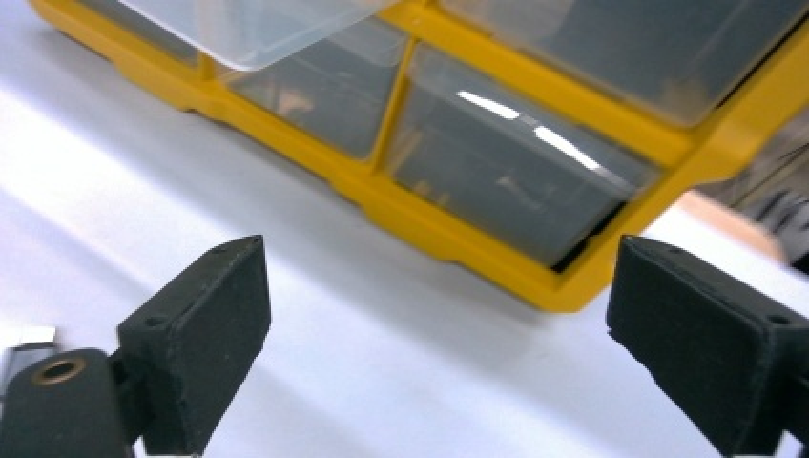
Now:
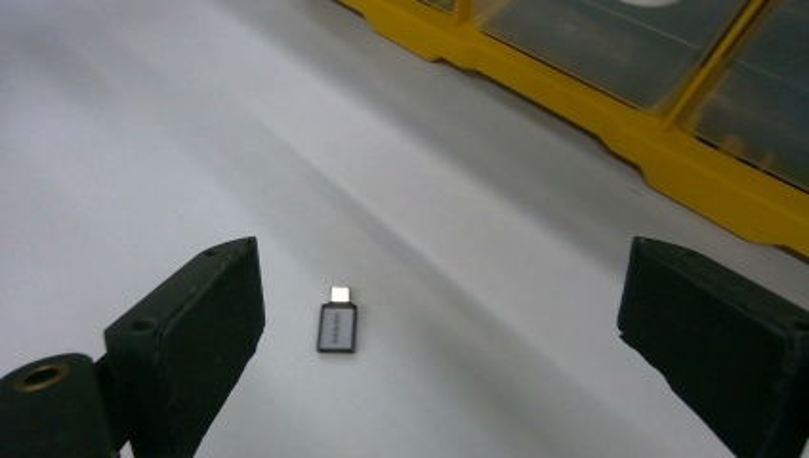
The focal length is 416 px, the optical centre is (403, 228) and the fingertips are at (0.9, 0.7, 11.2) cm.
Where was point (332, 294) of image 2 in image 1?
[28, 335]
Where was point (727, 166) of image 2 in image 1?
[418, 204]
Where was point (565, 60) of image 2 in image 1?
[295, 118]
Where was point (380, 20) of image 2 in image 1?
[130, 68]
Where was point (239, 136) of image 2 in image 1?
out of view
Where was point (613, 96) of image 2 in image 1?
[333, 148]
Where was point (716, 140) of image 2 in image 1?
[410, 183]
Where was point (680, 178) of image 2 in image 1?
[387, 213]
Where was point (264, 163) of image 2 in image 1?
out of view
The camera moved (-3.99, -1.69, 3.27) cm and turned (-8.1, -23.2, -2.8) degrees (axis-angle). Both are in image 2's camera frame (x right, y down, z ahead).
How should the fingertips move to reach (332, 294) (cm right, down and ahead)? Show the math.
Same point in image 1: (28, 335)
Lens distortion: small
Corrected for the turn = (28, 335) rotated by (8.1, 23.2, 2.8) degrees = (263, 247)
Disparity in x = 263 − 332 = -69 px
Pixels from centre = 263 − 403 = -140 px
Depth = (focal length × move right − pixels from centre × move ahead) / disparity = (416 × (-3.99) − (-140) × 3.27) / (-69) = (-1659.84 − (-457.8)) / (-69) = -1202.04 / (-69) = 17.4 cm
Right of the camera = (x − centre x) × depth / focal length = (332 − 403) × 17.4 / 416 = -3.0 cm
Down from the camera = (y − centre y) × depth / focal length = (294 − 228) × 17.4 / 416 = 2.8 cm
Offset = (right, down, depth) − fingertips = (-3.0, 2.8, 17.4) − (0.9, 0.7, 11.2) = (-3.9, 2.1, 6.2) cm
Would the fingertips close on that exact spot? no
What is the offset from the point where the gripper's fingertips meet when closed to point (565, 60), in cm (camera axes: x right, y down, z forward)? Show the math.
Same point in image 1: (295, 118)
Lens distortion: small
Corrected for the turn = (295, 118) rotated by (8.1, 23.2, 2.8) degrees = (473, 53)
Disparity in x = 473 − 565 = -92 px
Pixels from centre = 473 − 403 = 70 px
Depth = (focal length × move right − pixels from centre × move ahead) / disparity = (416 × (-3.99) − 70 × 3.27) / (-92) = (-1659.84 − 228.9) / (-92) = -1888.74 / (-92) = 20.5 cm
Right of the camera = (x − centre x) × depth / focal length = (565 − 403) × 20.5 / 416 = 8.0 cm
Down from the camera = (y − centre y) × depth / focal length = (60 − 228) × 20.5 / 416 = -8.3 cm
Offset = (right, down, depth) − fingertips = (8.0, -8.3, 20.5) − (0.9, 0.7, 11.2) = (7.1, -9.0, 9.3) cm
Would the fingertips close on that exact spot? no
